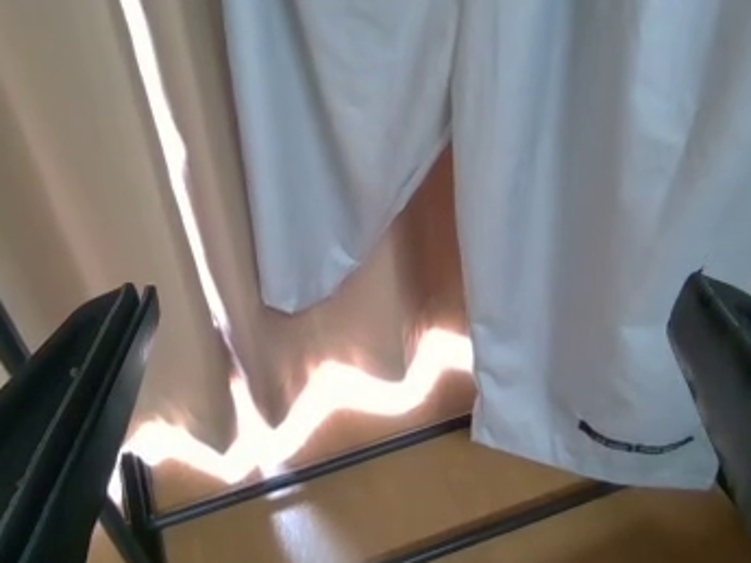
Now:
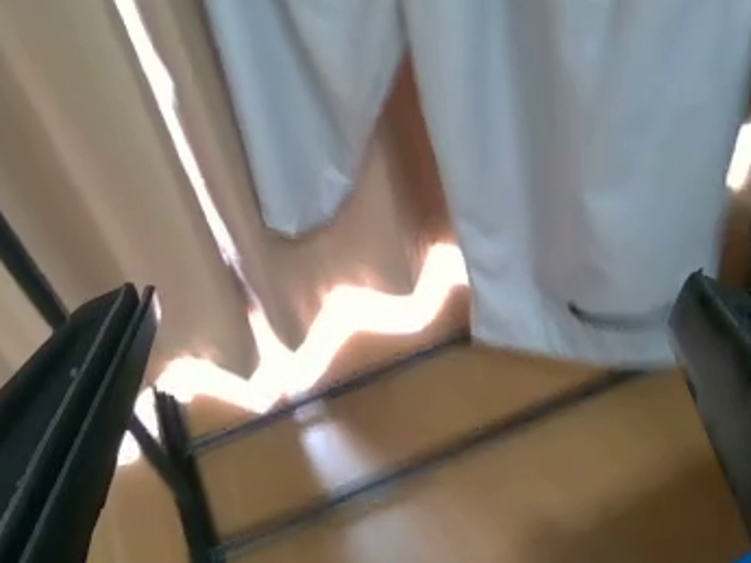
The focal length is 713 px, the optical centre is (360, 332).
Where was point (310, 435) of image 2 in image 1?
[282, 516]
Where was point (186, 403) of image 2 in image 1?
[154, 467]
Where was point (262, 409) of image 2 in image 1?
[233, 482]
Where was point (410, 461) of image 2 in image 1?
[386, 556]
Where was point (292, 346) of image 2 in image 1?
[273, 421]
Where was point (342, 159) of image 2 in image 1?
[353, 243]
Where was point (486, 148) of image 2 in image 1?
[516, 260]
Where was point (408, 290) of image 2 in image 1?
[399, 373]
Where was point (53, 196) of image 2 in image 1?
[40, 250]
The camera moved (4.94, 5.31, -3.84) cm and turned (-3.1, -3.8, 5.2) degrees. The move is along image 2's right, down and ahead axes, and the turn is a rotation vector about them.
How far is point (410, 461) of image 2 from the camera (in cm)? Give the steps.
Same point in image 1: (386, 556)
Lens distortion: small
Without the rotation = (386, 556) rotated by (3.1, 3.8, -5.2) degrees = (451, 510)
Parallax in y = 510 - 461 = 49 px
Pixels from centre = 510 - 332 = 178 px
Depth = (focal length * move down - pixels from centre * move ahead) / parallax = (713 * 5.31 - 178 * (-3.84)) / 49 = (3786.03 - (-683.52)) / 49 = 4469.55 / 49 = 91.2 cm
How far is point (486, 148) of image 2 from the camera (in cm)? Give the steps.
Same point in image 1: (516, 260)
Lens distortion: small
Without the rotation = (516, 260) rotated by (3.1, 3.8, -5.2) degrees = (559, 203)
Parallax in x = 559 - 486 = 73 px
Pixels from centre = 559 - 360 = 199 px
Depth = (focal length * move right - pixels from centre * move ahead) / parallax = (713 * 4.94 - 199 * (-3.84)) / 73 = (3522.22 - (-764.16)) / 73 = 4286.38 / 73 = 58.7 cm
